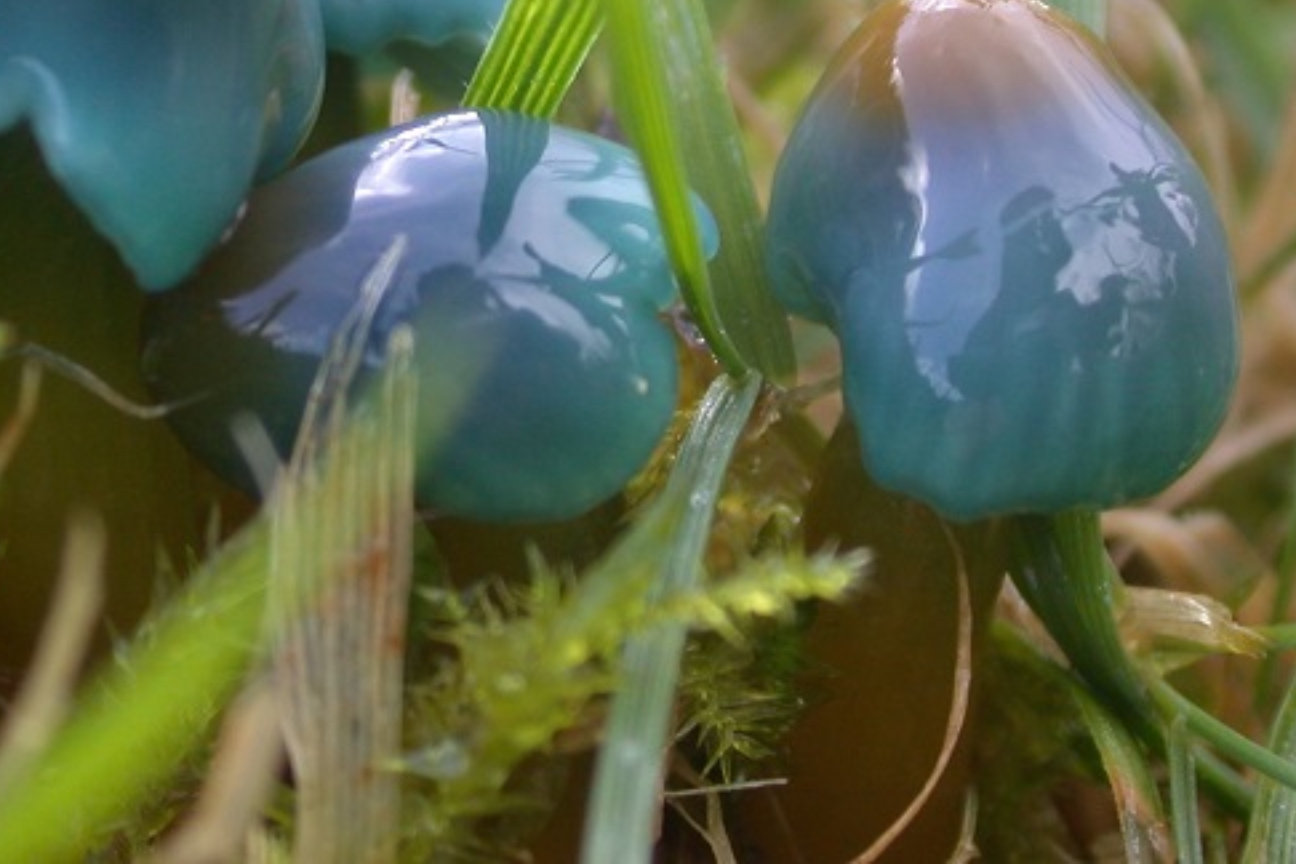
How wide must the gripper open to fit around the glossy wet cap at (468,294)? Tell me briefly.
Probably around 16 millimeters.
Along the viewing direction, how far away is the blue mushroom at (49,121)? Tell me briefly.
100 millimeters.
